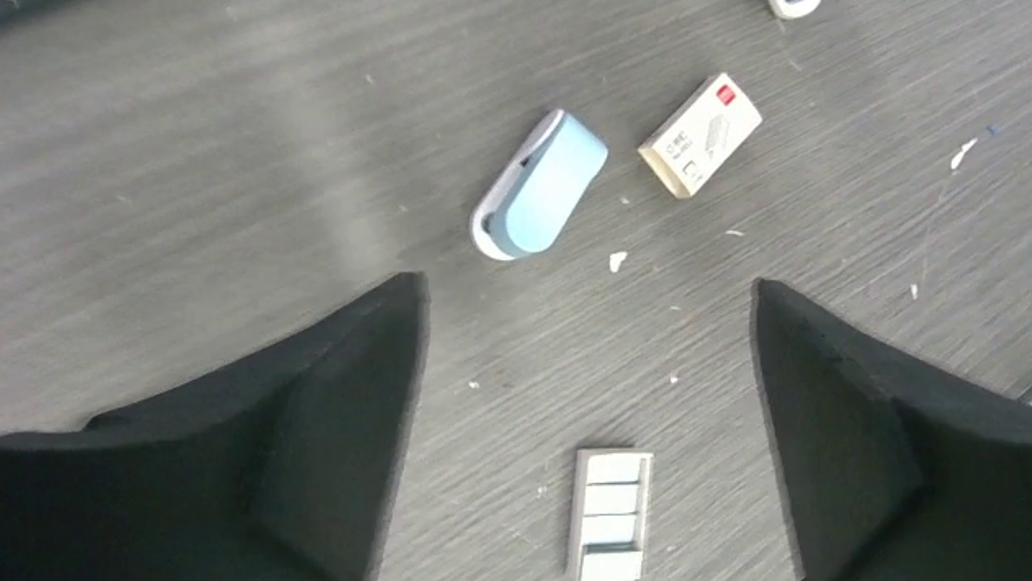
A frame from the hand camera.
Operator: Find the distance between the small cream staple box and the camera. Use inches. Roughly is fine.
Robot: 13 inches
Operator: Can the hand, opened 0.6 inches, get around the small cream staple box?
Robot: No
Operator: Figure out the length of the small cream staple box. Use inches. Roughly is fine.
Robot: 2 inches
